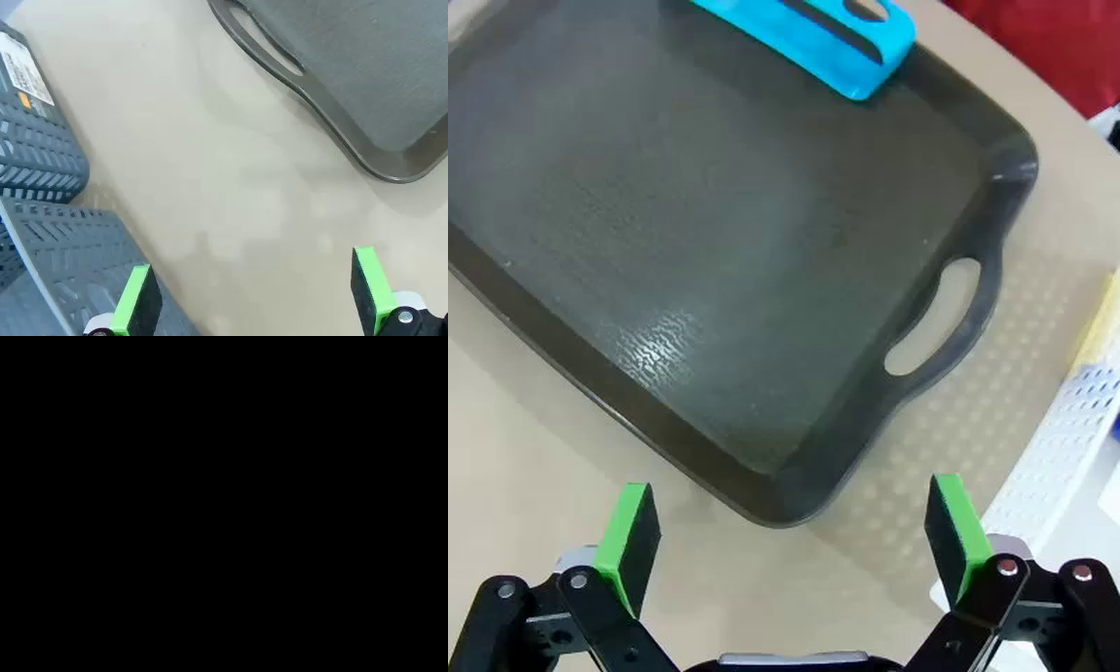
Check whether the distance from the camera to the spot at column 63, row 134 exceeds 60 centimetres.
nope
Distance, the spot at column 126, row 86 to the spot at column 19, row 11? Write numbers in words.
nineteen centimetres
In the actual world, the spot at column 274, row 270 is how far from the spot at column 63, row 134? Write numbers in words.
nineteen centimetres
